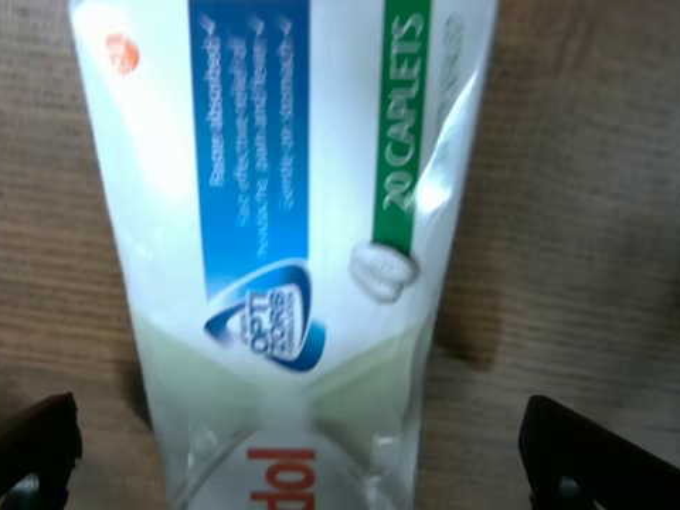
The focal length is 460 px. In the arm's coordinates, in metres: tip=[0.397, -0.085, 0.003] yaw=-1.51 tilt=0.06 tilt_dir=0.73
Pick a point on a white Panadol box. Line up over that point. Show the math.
White Panadol box: at (284, 108)
Where the gripper would land: (298, 419)
Error right in the picture: about -0.002 m
Error up in the picture: about 0.063 m
Picture right, in the arm's axes = (cos(yaw), sin(yaw)) = (cos(-1.51), sin(-1.51)) = (0.061, -0.998)
Picture up, in the arm's axes = (-sin(yaw), cos(yaw)) = (0.998, 0.061)
Move = error right * picture right + error up * picture up = -0.002 * (0.061, -0.998) + 0.063 * (0.998, 0.061) = (0.063, 0.006) m
New position = tip + move = (0.397, -0.085) + (0.063, 0.006) = (0.460, -0.079) m
Distance to move = sqrt(0.063^2 + 0.006^2) = 0.063 m
Already lined up (within 0.02 m)? 0.063 >= 0.02, so no
